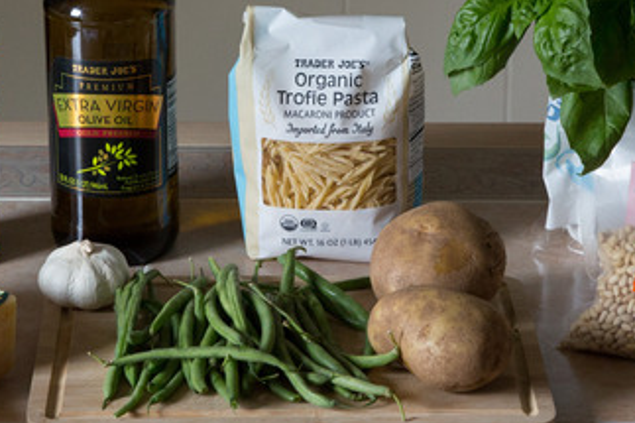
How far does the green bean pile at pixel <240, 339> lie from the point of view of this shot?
1.53 metres
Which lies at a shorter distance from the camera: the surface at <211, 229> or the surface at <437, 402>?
the surface at <437, 402>
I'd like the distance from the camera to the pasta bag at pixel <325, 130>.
1.68 metres
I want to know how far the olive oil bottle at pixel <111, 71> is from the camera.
1.65 metres
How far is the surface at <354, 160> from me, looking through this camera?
1.69 metres
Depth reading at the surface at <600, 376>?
1.58 metres
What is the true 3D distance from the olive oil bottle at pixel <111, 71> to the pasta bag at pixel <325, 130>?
0.15 metres
